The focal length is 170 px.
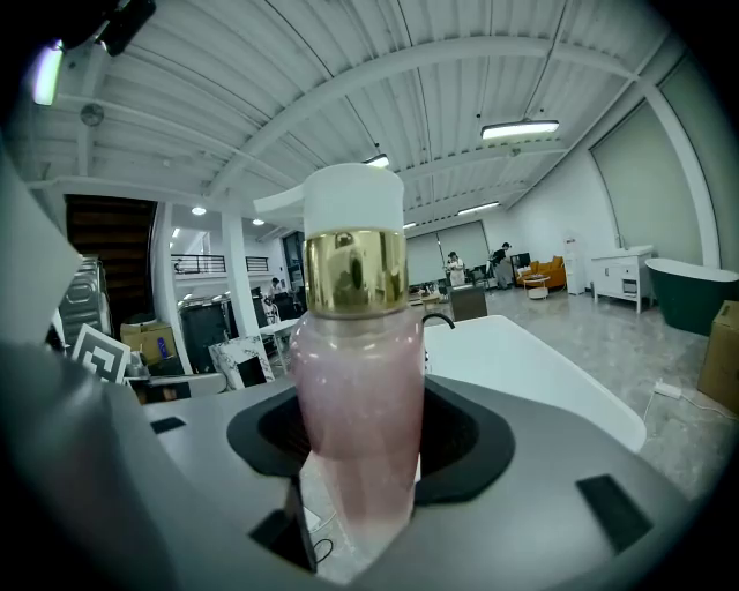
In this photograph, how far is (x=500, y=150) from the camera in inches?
79.93

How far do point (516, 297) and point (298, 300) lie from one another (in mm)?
5658

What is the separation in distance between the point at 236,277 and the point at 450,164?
12.307 feet

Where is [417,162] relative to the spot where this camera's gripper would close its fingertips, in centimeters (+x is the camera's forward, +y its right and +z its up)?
(239.1, 80.1, 225.4)

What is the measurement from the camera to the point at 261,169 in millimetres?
1850

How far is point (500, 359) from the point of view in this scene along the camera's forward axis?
732mm

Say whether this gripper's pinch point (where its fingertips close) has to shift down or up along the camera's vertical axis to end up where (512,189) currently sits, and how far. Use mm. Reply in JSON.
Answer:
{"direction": "up", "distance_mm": 2815}

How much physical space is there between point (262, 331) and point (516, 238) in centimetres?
694.2

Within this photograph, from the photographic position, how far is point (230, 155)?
140.4 centimetres

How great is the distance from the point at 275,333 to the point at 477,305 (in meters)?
2.83

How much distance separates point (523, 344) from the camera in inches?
30.73

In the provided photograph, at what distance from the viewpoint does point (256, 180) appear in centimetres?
202.8

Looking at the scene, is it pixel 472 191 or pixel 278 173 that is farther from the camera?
pixel 472 191

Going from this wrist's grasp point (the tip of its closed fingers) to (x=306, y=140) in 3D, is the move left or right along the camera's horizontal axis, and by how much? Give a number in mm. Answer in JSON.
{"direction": "left", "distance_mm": 759}

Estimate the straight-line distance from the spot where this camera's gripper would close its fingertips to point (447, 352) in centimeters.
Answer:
106.3

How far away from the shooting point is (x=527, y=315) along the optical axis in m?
2.48

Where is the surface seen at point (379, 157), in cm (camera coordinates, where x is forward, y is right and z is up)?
(187.5, 11.2, 169.6)

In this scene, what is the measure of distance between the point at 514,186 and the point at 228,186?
627.5 centimetres

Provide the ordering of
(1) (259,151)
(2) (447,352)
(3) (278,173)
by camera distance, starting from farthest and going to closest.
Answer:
(3) (278,173), (1) (259,151), (2) (447,352)

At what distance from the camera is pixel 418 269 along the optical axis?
5.50 metres

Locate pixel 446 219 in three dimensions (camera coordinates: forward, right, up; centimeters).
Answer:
(498.8, 237.4, 227.3)

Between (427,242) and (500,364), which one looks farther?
(427,242)

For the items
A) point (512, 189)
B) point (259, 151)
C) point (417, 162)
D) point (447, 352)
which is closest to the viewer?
point (447, 352)

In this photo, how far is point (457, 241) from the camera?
195.10 inches

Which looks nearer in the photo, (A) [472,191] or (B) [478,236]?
(A) [472,191]

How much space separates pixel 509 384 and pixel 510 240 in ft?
19.42

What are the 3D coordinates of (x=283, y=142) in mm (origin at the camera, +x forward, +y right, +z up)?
(1553, -1022, 1766)
